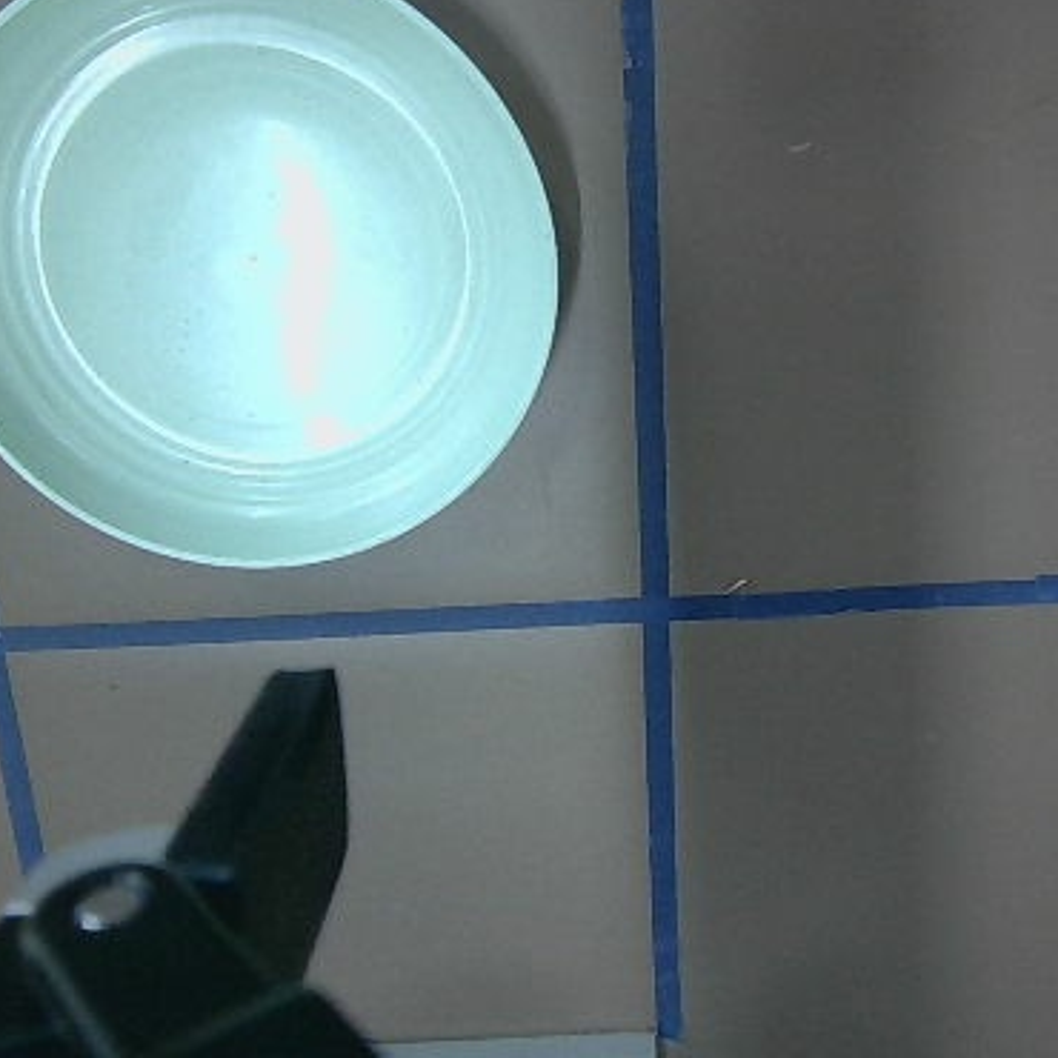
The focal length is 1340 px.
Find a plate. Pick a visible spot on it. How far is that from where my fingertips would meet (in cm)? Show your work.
Where the fingertips would meet: at (742, 692), depth ~ 15.9 cm
Plate: at (233, 264), depth ~ 43.4 cm
Forward = object depth - fingertip depth = 43.4 - 15.9 = 27.5 cm
Right of the fingertips ~ -14.5 cm
Down from the fingertips ~ -7.2 cm
Distance = sqrt(forward**2 + right**2 + down**2) = sqrt(27.5**2 + (-14.5)**2 + (-7.2)**2) = 31.9 cm
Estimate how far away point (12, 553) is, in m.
0.468
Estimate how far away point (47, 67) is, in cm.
40.4
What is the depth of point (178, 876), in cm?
10.7
